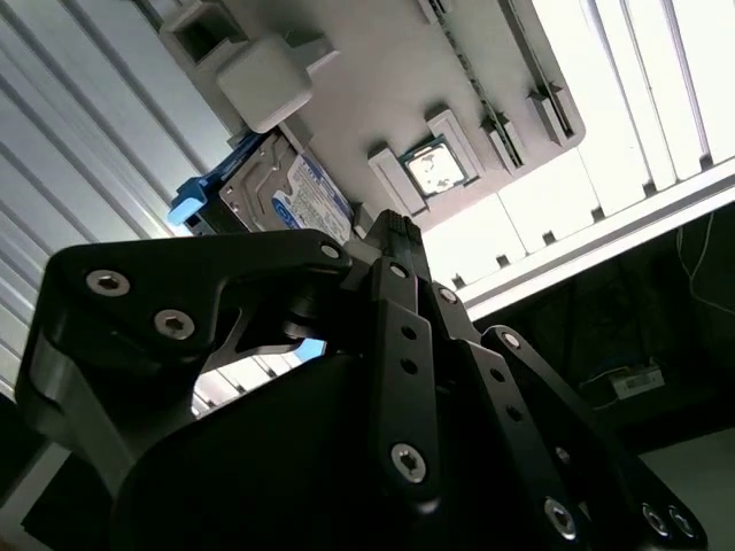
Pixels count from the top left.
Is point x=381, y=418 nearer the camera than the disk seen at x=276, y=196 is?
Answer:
Yes
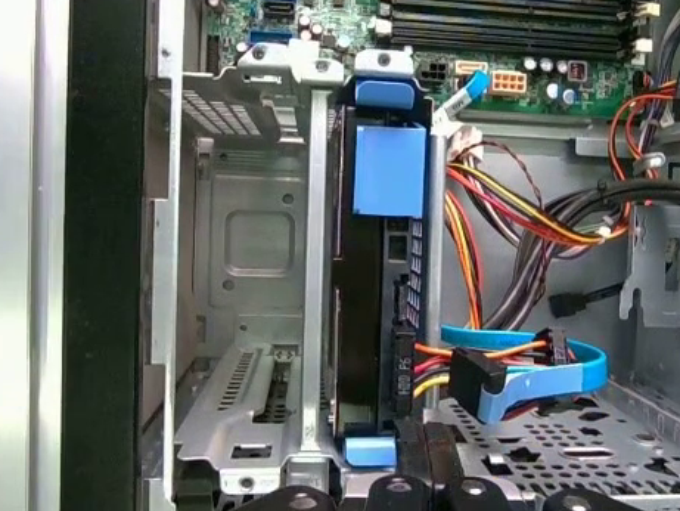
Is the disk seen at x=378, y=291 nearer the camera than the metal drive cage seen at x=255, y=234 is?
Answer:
Yes
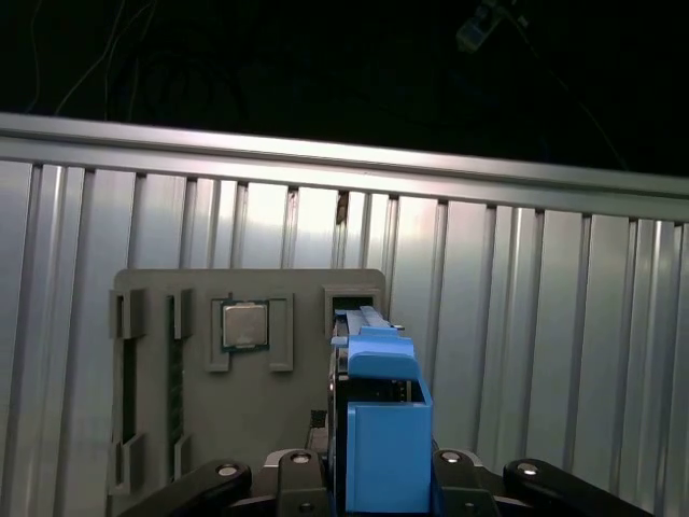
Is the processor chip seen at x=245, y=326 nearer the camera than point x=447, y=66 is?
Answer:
Yes
